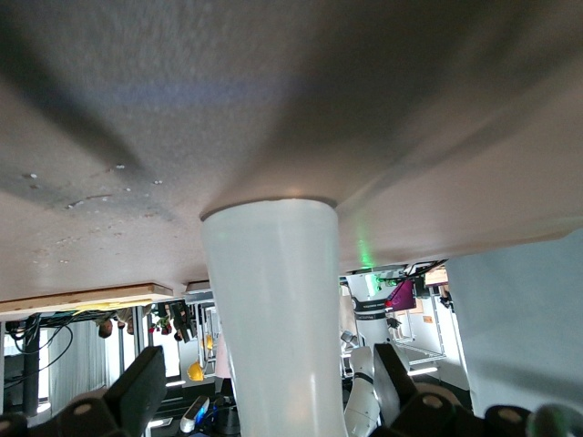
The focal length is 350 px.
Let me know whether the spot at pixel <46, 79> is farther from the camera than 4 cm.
yes
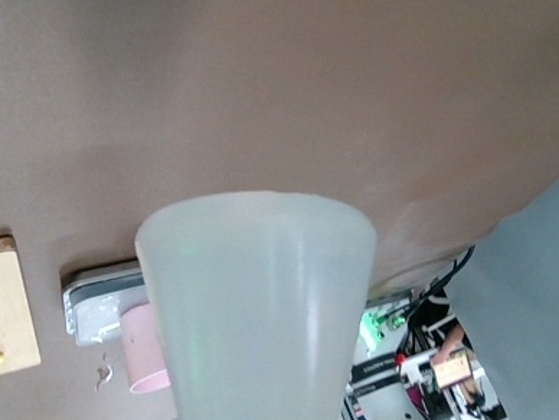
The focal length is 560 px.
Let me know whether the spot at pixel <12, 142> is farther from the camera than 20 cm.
yes
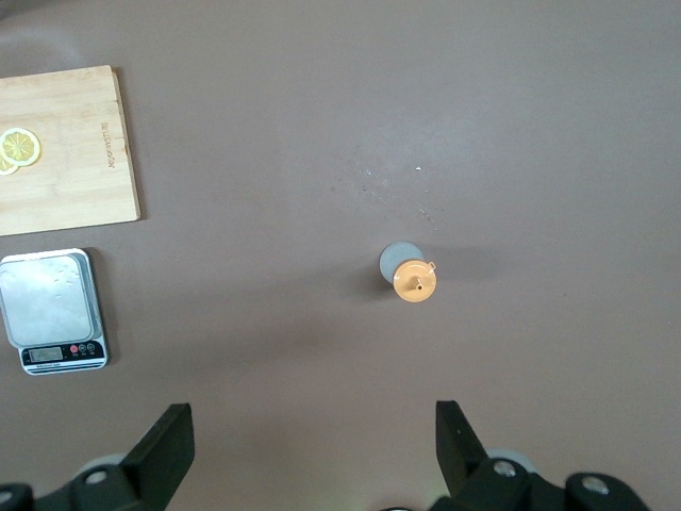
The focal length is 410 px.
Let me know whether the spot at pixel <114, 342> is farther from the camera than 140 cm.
no
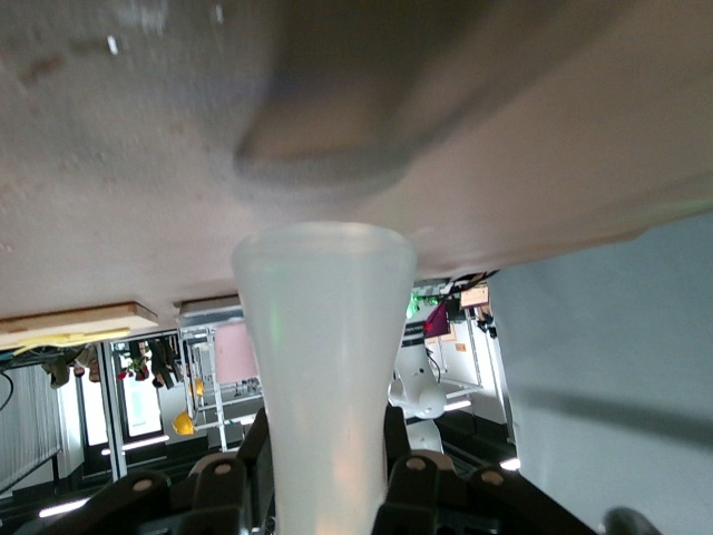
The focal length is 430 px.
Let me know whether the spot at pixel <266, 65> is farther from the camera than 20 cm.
no
